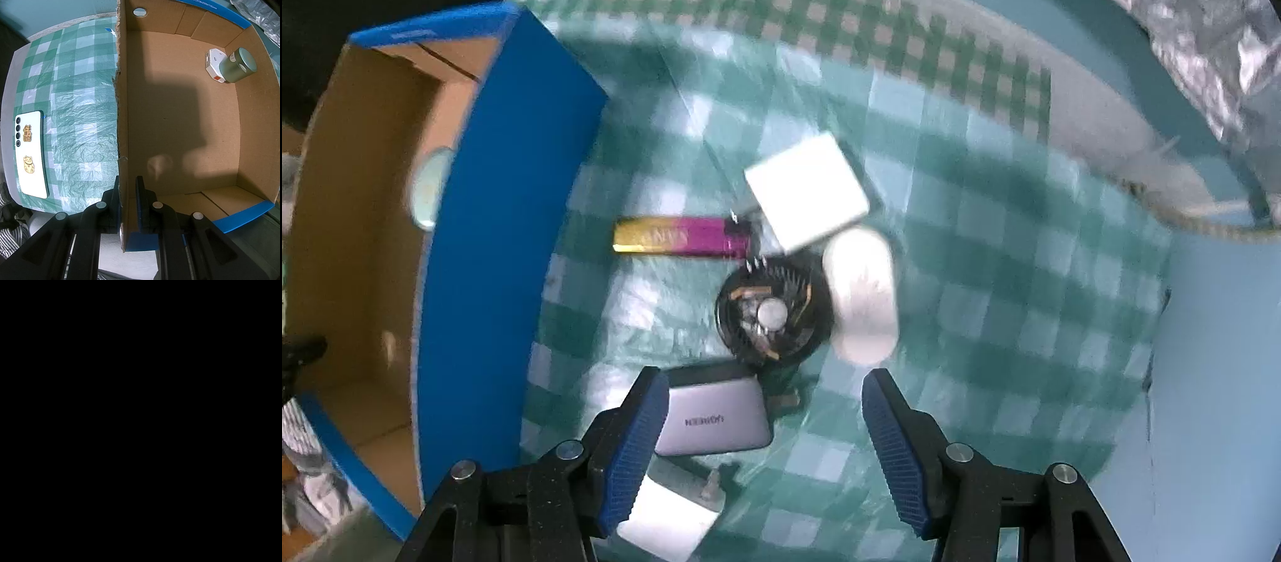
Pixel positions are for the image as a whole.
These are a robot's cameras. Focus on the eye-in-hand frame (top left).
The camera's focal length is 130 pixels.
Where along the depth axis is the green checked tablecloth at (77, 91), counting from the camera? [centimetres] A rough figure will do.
18 cm.

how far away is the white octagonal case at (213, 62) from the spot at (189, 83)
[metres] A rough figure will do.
0.07 m.

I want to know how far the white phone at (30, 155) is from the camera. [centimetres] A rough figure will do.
17 cm.

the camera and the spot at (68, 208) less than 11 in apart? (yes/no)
Yes.

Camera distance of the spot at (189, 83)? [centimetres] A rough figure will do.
19 cm.

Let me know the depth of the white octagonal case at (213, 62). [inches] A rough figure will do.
7 in.

